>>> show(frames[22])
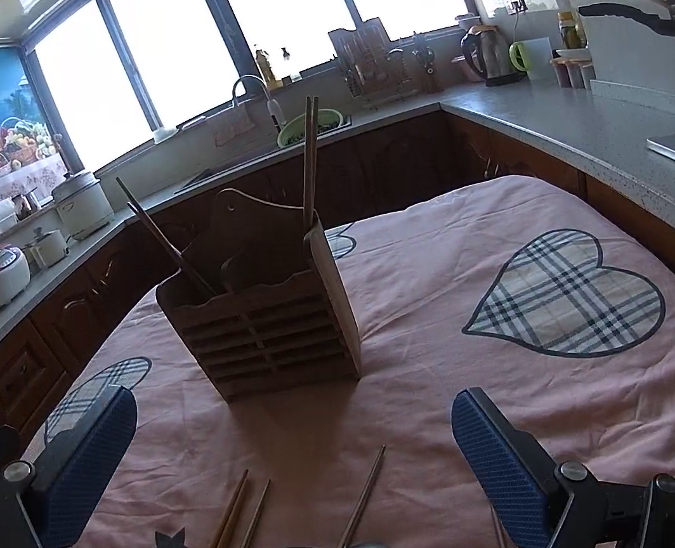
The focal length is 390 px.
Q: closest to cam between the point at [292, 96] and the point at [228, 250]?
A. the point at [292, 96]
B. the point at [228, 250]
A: B. the point at [228, 250]
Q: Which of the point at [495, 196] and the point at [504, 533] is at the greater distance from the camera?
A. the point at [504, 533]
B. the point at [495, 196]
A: B. the point at [495, 196]
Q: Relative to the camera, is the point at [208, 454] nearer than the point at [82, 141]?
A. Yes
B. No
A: A. Yes
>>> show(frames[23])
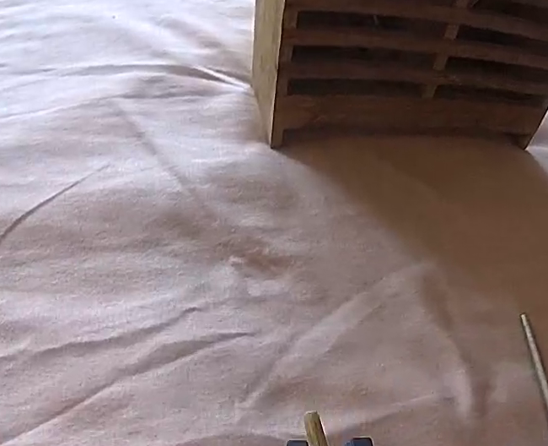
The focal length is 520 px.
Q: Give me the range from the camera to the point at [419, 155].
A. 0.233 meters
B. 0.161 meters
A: A. 0.233 meters
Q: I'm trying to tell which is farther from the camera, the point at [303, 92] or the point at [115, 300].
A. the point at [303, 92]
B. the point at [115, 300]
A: A. the point at [303, 92]
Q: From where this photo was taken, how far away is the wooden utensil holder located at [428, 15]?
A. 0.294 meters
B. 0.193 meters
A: B. 0.193 meters
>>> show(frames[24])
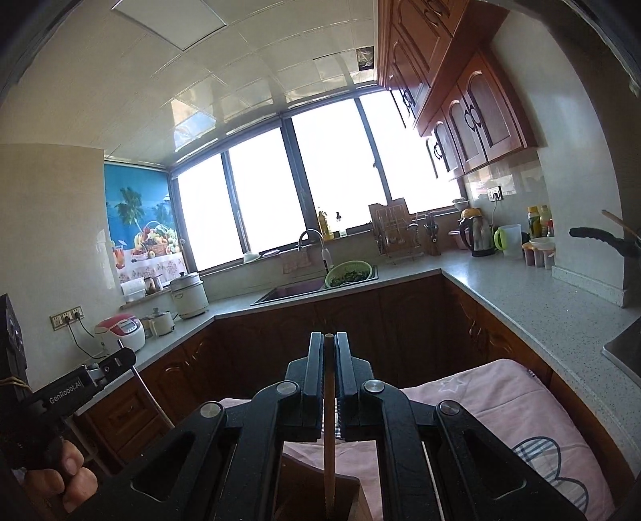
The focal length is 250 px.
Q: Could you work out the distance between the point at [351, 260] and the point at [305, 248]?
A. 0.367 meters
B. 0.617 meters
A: A. 0.367 meters
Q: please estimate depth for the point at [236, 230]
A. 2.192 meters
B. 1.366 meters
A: A. 2.192 meters
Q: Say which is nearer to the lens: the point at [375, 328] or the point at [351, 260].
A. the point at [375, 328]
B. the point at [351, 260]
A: A. the point at [375, 328]
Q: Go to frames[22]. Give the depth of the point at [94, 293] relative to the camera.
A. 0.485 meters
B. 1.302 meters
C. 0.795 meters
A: B. 1.302 meters
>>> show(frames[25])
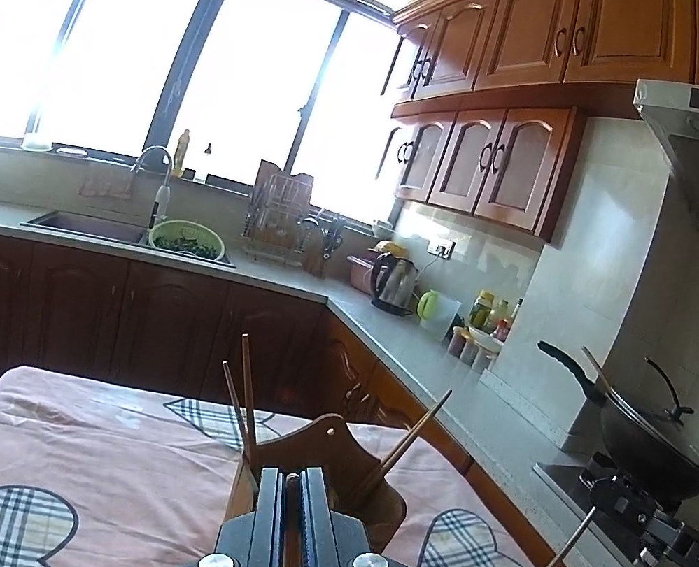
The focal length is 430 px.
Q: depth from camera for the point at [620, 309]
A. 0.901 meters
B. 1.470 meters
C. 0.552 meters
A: A. 0.901 meters
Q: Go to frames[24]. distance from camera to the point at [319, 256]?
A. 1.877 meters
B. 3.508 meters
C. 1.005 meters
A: A. 1.877 meters
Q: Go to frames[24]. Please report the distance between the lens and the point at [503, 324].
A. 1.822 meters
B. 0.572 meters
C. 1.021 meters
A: B. 0.572 meters
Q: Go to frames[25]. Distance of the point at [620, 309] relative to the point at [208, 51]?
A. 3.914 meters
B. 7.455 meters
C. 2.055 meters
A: C. 2.055 meters
